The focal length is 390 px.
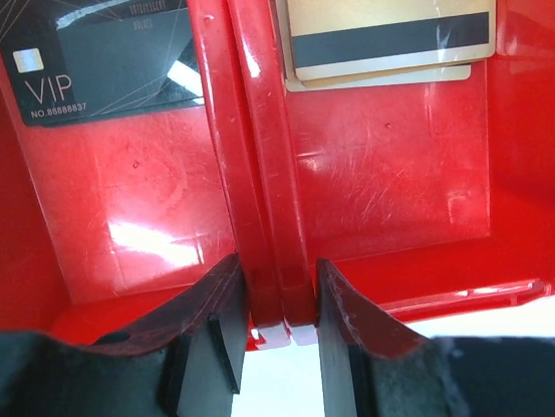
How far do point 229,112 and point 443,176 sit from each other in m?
0.125

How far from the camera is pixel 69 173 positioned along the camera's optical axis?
0.190 metres

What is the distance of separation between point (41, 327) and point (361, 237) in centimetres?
15.9

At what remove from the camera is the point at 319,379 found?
8.58 inches

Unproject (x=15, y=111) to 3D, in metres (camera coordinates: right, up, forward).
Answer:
(-0.119, 0.044, 0.182)

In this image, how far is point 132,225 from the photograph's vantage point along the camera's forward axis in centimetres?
19.6

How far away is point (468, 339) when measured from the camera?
0.033 m

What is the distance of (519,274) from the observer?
170 millimetres

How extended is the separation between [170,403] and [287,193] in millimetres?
68

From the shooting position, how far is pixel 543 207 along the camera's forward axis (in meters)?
0.160

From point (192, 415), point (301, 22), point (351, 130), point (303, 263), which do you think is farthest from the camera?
point (351, 130)

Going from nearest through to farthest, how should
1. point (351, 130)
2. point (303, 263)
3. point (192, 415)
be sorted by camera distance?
point (192, 415), point (303, 263), point (351, 130)

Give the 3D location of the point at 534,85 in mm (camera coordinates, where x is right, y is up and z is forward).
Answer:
(104, 50, 155)

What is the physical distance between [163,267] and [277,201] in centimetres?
10.9

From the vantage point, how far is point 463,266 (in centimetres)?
18.2

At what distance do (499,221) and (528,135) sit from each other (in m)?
0.047

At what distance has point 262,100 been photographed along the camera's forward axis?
0.108 m

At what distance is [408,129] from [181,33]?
11.0 centimetres

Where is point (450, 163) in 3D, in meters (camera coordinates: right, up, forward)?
(0.084, 0.022, 0.189)

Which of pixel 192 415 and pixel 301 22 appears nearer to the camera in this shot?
pixel 192 415

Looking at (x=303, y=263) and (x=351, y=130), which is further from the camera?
(x=351, y=130)

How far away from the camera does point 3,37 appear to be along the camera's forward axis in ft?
0.561

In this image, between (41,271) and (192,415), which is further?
(41,271)
